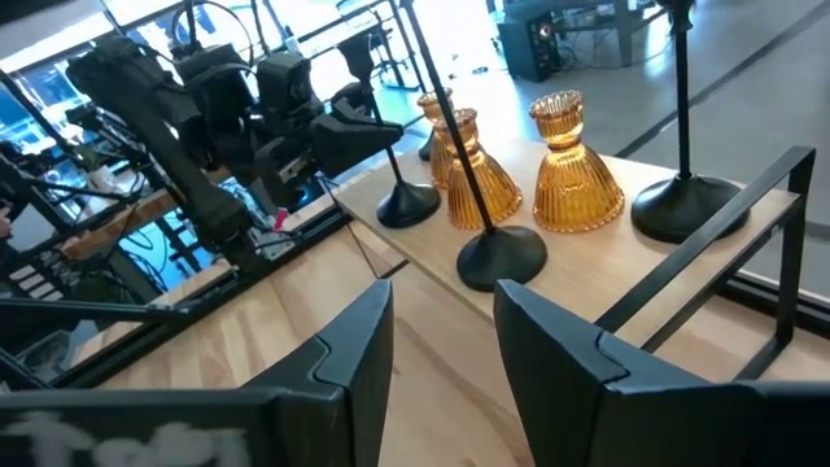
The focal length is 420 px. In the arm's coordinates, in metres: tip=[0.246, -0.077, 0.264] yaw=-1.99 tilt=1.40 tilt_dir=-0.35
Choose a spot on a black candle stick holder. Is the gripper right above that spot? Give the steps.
Black candle stick holder: at (506, 253)
Going straight down, the gripper lands: below the image
Error right in the image ≈ 0.012 m
Error up in the image ≈ 0.170 m
Image right, in the arm's axes = (cos(yaw), sin(yaw)) = (cos(-1.99), sin(-1.99)) = (-0.407, -0.913)
Image up, in the arm's axes = (-sin(yaw), cos(yaw)) = (0.913, -0.407)
Move = error right · image right + error up · image up = 0.012 · (-0.407, -0.913) + 0.170 · (0.913, -0.407) = (0.150, -0.080) m
New position = tip + move = (0.246, -0.077) + (0.150, -0.080) = (0.396, -0.157) m
Distance to move = √(0.150² + (-0.080)²) = 0.170 m
Lined up (within 0.02 m)? 0.170 ≥ 0.02, so no
